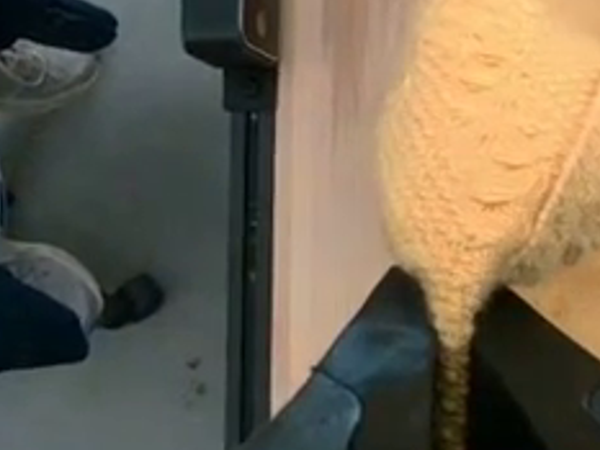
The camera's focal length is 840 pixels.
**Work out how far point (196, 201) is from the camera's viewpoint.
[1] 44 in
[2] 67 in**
[1] 44 in

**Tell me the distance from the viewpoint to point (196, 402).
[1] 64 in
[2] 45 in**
[2] 45 in

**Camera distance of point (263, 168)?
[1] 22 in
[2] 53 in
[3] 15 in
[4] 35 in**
[3] 15 in

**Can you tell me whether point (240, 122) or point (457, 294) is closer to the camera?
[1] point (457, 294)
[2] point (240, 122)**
[1] point (457, 294)

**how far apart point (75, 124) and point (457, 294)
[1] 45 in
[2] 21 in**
[1] 45 in

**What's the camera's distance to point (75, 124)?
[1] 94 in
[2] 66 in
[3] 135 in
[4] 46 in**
[4] 46 in

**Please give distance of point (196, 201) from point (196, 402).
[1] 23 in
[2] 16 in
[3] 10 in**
[3] 10 in

